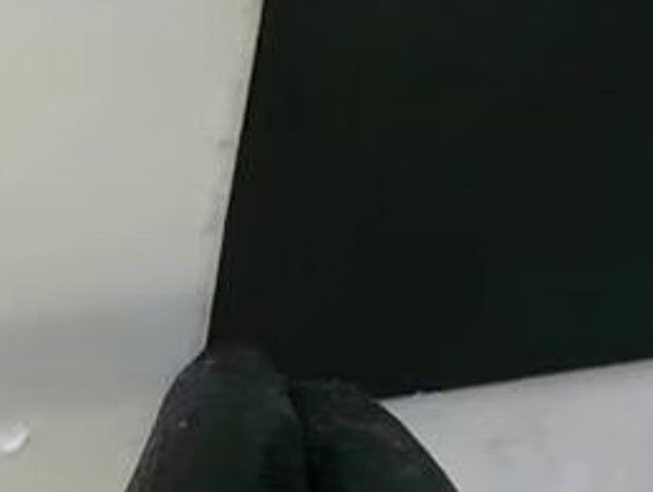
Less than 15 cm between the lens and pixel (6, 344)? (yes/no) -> Yes
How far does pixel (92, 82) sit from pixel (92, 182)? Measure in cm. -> 1.0 cm
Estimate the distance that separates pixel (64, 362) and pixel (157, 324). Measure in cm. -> 1.0 cm
